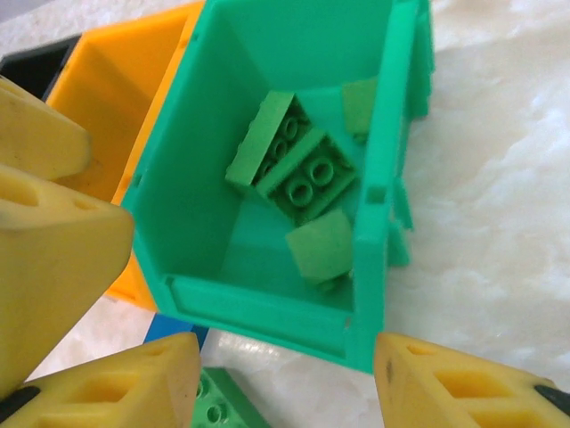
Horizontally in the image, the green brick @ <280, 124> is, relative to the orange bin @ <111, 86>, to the right.
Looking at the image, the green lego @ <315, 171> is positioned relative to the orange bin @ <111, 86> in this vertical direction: down.
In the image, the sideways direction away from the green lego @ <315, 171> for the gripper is left.
